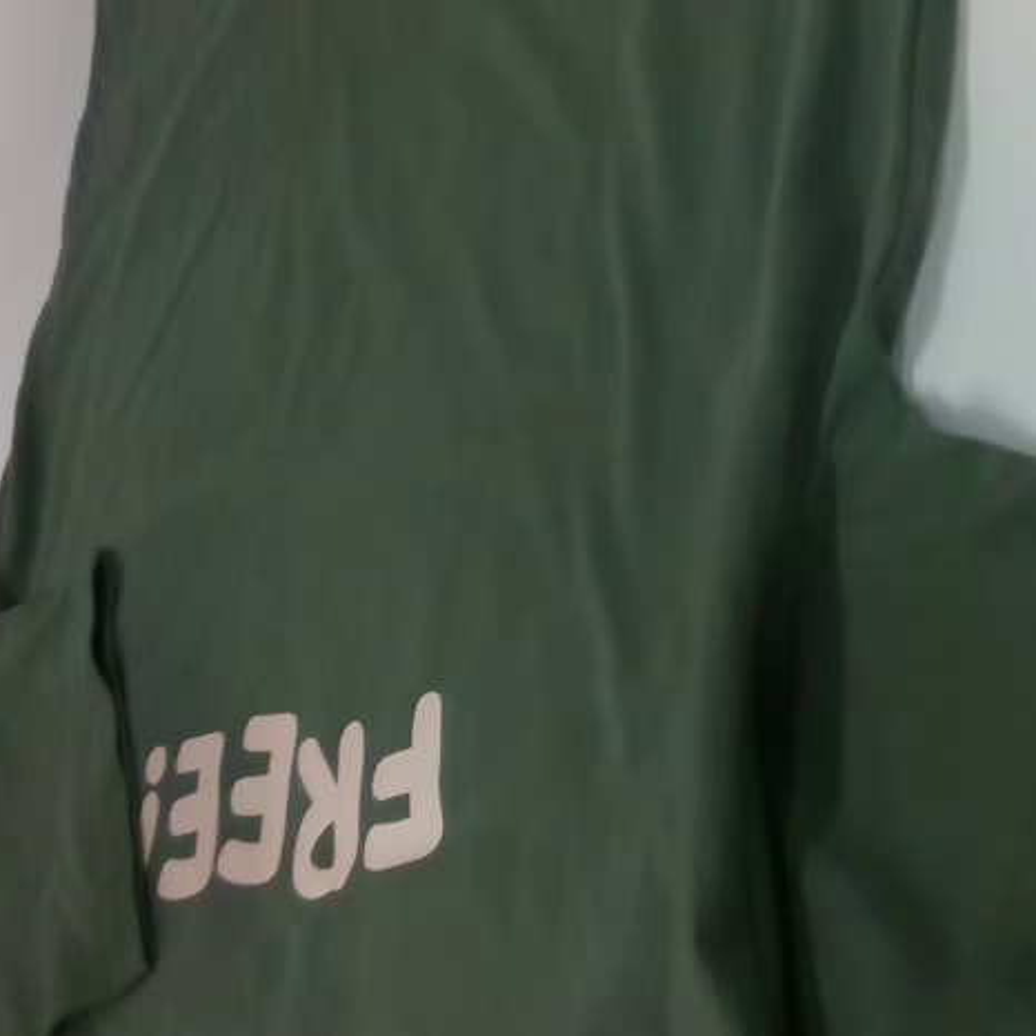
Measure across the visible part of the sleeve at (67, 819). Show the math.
Real span ≈ 16.9 cm
Opposite edges: (67, 585), (67, 1019)
Span in pixels = 1019 - 585 = 434 px
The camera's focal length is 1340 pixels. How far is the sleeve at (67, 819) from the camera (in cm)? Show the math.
Depth = focal length · real span / span in pixels = 1340 · 16.9 / 434 = 52.2 cm
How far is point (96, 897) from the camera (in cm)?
47.6
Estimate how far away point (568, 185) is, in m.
0.40
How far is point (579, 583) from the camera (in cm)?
35.2
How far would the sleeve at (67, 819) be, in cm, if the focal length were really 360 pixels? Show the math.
Depth = focal length · real span / span in pixels = 360 · 16.9 / 434 = 14.0 cm
